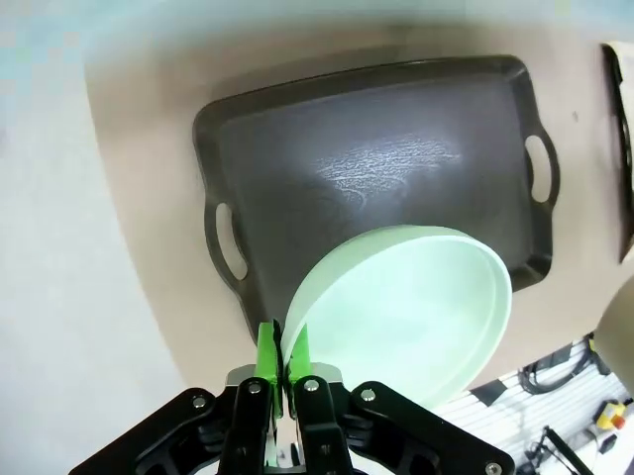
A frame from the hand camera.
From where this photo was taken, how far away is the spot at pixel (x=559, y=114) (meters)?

0.380 meters

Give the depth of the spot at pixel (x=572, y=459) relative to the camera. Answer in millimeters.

504 millimeters

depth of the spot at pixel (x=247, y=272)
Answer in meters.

0.396 meters

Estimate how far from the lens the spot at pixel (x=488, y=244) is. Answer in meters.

0.413 meters

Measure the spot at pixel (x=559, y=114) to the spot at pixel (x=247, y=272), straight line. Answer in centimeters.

45.6 centimeters

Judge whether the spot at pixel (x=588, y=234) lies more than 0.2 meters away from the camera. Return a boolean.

true

